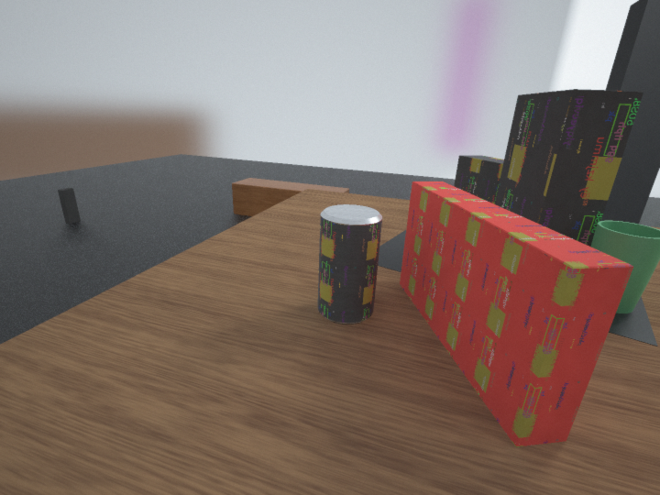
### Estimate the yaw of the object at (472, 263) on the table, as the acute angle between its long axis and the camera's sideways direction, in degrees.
81°

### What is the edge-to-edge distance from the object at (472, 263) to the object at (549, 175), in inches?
5.8 inches

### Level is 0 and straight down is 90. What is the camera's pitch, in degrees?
21°

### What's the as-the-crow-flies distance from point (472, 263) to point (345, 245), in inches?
4.7 inches

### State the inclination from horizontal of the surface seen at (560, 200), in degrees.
90°

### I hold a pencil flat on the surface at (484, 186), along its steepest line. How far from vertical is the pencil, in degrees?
0°

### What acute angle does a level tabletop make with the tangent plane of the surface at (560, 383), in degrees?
90°

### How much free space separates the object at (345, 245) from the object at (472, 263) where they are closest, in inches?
2.2 inches

